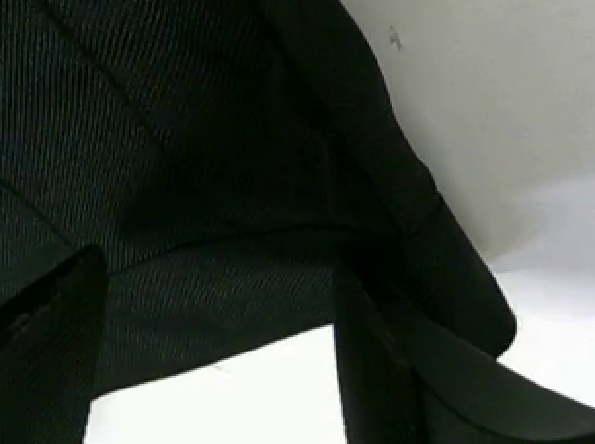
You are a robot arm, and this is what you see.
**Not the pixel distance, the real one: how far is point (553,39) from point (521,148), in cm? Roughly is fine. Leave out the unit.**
2

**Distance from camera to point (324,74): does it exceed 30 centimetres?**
no

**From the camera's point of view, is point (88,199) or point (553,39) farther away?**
point (88,199)

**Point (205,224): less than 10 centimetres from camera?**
no

